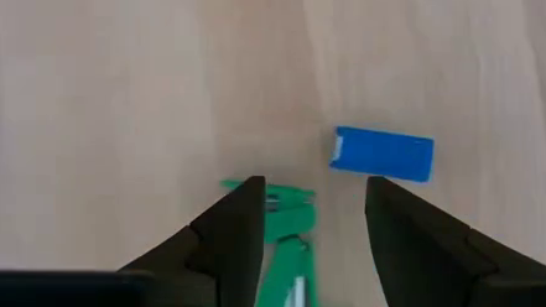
Q1. How far in front of the tool tip does the green stapler located at (286, 284) sit along the approach axis, ignoring sideways offset? Measure in centimeters.
A1. 3.6

Q2. Shift needed to aim at the green stapler located at (286, 284), excluding any forward motion? Measure in centimeters. Count right and down as positive.
A2. [-0.6, +6.3]

